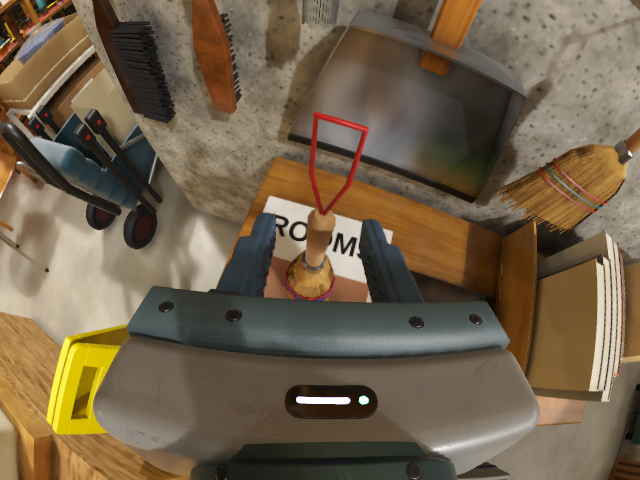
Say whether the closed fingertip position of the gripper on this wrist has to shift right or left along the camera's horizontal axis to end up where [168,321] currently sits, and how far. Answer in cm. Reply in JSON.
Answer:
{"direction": "left", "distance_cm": 4.0}

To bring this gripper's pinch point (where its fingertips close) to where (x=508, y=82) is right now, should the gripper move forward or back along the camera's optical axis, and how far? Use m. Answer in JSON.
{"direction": "forward", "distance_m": 0.028}

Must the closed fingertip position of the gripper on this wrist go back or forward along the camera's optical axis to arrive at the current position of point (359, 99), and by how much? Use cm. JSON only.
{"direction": "forward", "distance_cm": 16.4}

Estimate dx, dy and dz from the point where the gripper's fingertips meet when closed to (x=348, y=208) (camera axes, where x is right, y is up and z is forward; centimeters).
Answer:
(5.3, 5.2, 33.7)

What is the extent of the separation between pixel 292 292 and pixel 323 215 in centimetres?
19.2

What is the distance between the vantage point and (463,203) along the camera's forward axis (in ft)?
1.63

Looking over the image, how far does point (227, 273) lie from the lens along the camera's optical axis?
0.342 ft

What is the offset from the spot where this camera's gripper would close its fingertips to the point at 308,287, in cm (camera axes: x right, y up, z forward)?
(-1.1, -5.4, 11.0)

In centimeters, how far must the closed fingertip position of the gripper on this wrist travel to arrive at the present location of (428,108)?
25.4

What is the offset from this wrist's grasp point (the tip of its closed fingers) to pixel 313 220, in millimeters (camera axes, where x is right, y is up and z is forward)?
(-3, 6, -3)

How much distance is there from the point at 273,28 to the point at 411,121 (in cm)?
22.4

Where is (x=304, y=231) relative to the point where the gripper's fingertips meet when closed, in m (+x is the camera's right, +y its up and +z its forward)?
(-0.025, 0.009, 0.302)

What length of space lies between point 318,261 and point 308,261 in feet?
0.04

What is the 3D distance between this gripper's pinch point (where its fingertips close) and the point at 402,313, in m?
0.10

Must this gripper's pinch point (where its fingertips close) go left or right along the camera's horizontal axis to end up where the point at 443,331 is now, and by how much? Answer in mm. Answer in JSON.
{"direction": "right", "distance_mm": 36}

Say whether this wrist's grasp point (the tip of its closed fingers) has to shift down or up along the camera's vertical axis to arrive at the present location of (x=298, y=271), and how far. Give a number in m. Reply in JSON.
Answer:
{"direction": "down", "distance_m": 0.037}

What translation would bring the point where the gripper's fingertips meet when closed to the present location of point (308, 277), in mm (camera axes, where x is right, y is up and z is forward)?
(-10, -41, 93)

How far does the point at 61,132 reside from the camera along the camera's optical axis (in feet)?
1.97

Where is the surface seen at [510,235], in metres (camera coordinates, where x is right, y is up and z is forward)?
(0.391, 0.009, 0.471)

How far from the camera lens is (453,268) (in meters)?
0.48
